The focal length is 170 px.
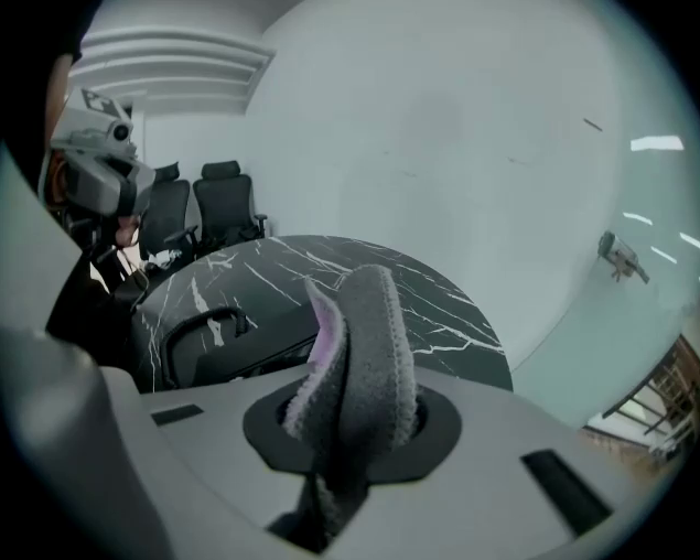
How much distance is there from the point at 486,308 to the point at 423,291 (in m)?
0.449

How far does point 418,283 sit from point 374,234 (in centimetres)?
44.1

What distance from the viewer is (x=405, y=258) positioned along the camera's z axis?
0.562 meters

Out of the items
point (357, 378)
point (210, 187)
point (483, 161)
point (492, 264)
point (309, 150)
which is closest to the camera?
point (357, 378)

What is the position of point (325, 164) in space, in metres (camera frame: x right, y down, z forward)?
(-0.137, -0.635, 0.807)

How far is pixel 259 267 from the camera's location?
1.341 ft

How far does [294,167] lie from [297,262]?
34.14 inches

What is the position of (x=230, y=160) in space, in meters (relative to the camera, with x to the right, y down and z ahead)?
(-1.113, -1.105, 1.157)

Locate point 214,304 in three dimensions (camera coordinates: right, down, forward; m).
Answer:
(-0.266, 0.049, 0.275)

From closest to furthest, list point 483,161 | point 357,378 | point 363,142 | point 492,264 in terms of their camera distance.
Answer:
point 357,378 < point 483,161 < point 492,264 < point 363,142

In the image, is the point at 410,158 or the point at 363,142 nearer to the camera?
the point at 410,158

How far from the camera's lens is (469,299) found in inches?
15.34

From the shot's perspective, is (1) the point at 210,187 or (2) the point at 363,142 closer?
(2) the point at 363,142

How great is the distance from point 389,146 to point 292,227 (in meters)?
0.829

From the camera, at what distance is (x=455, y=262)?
0.617 meters

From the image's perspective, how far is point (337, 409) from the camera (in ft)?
0.224

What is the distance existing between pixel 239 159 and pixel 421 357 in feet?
6.460

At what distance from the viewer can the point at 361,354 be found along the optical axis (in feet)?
0.255

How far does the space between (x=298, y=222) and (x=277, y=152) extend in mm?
557

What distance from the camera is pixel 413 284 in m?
0.420

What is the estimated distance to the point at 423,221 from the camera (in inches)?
25.13

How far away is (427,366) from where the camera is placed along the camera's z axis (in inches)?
8.77

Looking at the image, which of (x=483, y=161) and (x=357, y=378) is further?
(x=483, y=161)
